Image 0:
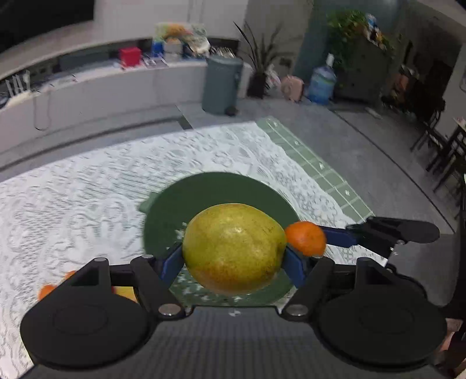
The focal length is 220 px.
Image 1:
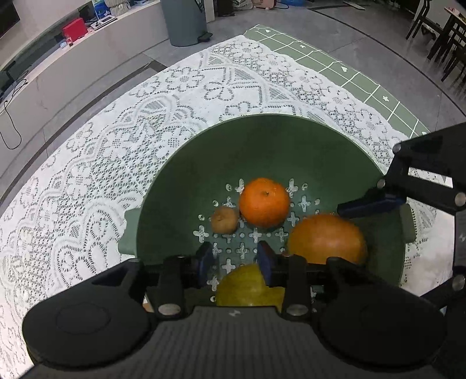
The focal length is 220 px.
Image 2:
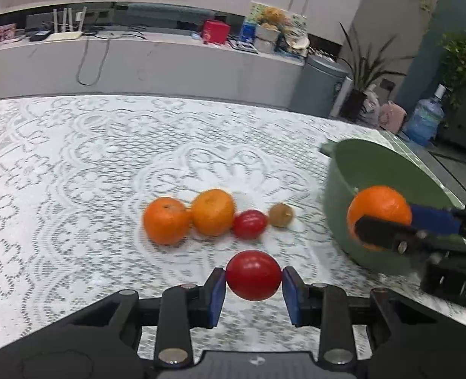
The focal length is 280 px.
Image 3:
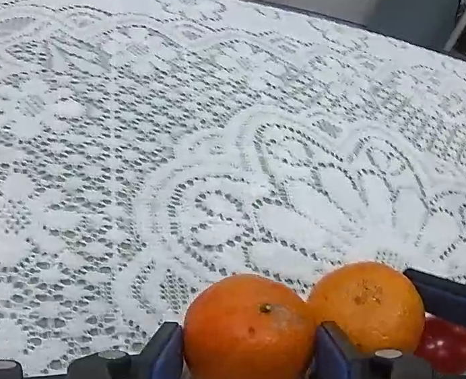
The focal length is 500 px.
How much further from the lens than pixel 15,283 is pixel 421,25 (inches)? ~47.6 inches
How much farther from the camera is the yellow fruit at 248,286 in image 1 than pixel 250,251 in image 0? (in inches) 1.0 inches
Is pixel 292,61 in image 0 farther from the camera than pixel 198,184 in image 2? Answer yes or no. yes
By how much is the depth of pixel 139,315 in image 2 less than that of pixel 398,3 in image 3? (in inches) 51.5 inches
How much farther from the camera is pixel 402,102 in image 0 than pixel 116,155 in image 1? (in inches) 121.9 inches
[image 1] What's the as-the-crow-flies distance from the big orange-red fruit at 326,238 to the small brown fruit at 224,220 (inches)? ~3.7 inches
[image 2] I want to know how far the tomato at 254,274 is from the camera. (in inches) ~5.7 inches
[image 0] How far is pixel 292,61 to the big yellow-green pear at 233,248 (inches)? ~96.0 inches
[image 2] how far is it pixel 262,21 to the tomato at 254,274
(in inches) ~69.5 inches
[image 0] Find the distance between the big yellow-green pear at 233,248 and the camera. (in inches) ~4.6 inches
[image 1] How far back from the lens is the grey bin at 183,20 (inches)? ~36.4 inches
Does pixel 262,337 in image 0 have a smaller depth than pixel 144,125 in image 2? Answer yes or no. yes
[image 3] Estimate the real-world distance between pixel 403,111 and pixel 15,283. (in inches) ~11.7 inches
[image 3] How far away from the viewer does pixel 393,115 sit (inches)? ~13.9 inches
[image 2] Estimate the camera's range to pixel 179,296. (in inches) ~3.8 inches
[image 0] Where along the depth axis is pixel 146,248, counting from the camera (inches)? ~8.3 inches
